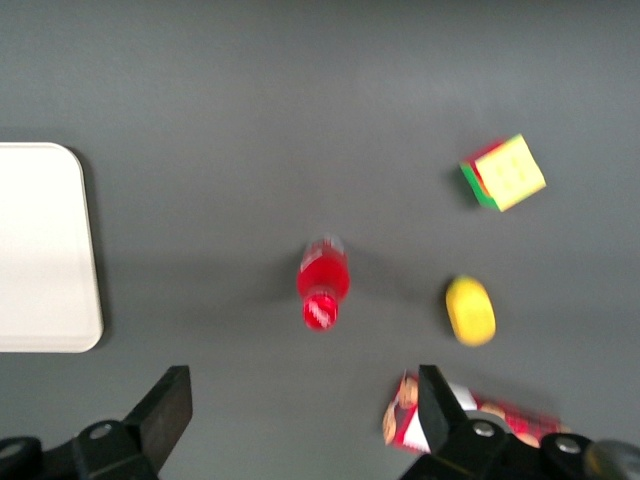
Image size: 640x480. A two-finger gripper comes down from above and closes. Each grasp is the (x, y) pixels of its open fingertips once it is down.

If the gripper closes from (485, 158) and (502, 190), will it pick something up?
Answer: No

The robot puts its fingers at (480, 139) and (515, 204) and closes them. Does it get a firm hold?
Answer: Yes

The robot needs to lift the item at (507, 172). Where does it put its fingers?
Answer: [[463, 190], [535, 157]]

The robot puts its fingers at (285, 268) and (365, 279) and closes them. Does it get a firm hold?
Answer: No

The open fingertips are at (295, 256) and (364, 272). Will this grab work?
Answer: No

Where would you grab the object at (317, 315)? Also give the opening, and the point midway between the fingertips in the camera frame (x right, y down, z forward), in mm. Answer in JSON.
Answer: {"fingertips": [[289, 294], [353, 294]], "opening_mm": 55, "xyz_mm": [-3, 47, 335]}

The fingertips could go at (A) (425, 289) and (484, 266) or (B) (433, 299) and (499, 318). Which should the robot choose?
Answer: B

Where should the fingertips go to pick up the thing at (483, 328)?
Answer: [[439, 313], [491, 300]]

